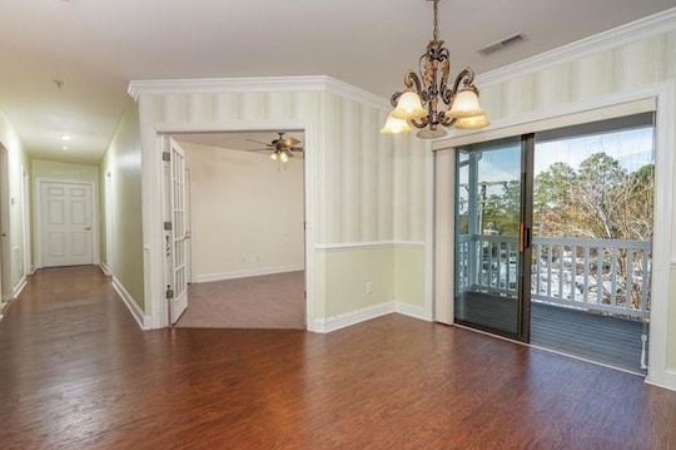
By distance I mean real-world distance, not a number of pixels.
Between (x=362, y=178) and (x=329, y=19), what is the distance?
5.54 ft

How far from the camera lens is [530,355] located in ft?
9.18

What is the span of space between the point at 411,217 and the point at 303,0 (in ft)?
8.00

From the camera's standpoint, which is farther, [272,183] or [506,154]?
[272,183]

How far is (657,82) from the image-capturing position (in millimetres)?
2267

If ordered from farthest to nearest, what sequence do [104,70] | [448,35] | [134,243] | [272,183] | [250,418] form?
1. [272,183]
2. [134,243]
3. [104,70]
4. [448,35]
5. [250,418]

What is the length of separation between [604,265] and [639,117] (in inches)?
68.8

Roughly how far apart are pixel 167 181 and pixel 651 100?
13.4 ft

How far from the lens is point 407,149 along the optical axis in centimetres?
393

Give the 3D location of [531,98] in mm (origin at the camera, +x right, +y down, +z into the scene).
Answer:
(1638, -1066, 2892)

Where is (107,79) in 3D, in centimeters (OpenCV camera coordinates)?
(-215, -136, 338)

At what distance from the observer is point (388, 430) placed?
1836mm

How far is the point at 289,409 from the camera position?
2.07m

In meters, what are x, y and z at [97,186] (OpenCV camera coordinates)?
(-5.72, -0.92, 8.57)

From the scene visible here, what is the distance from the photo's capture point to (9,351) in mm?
3023

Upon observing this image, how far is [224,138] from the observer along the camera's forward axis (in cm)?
570

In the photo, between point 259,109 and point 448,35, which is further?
point 259,109

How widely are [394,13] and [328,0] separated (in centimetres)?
44

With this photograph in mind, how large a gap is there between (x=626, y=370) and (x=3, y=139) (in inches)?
273

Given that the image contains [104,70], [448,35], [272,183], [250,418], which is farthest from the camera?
[272,183]

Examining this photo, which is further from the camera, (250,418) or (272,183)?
(272,183)

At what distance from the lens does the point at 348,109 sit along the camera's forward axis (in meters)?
3.60

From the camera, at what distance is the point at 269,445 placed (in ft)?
5.73
